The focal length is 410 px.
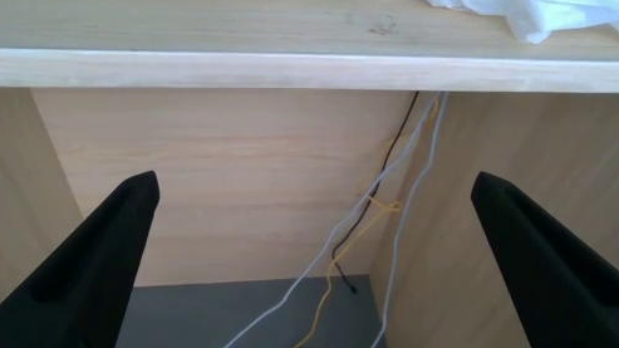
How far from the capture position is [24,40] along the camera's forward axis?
0.171 metres

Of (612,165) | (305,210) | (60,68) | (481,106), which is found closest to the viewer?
(60,68)

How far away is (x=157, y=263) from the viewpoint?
99.8 cm

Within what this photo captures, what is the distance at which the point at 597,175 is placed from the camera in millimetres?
466

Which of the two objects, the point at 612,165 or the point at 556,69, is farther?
the point at 612,165

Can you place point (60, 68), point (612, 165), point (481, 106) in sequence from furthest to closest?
point (481, 106), point (612, 165), point (60, 68)

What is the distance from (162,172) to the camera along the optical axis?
80.1 cm

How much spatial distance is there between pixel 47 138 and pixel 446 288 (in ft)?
2.518

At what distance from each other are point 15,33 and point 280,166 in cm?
66.8

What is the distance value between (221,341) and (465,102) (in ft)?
2.529

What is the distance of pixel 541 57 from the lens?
22.4 centimetres

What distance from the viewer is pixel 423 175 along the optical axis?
83.2 centimetres

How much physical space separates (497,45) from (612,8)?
5.0 cm

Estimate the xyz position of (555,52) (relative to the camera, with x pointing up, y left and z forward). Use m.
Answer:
(0.064, -0.131, 0.228)

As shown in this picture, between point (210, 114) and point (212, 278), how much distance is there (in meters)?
0.531

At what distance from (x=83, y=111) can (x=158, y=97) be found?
0.128 m

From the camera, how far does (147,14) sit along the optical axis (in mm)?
197

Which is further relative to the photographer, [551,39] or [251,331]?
[251,331]

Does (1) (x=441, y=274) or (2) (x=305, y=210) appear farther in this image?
(2) (x=305, y=210)

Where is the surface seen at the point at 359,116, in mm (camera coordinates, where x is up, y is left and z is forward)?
(105, -92, 781)

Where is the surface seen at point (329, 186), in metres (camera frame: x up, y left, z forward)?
(-0.030, -0.042, 0.899)

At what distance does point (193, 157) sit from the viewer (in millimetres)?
785

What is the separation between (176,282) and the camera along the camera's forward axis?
3.502 ft
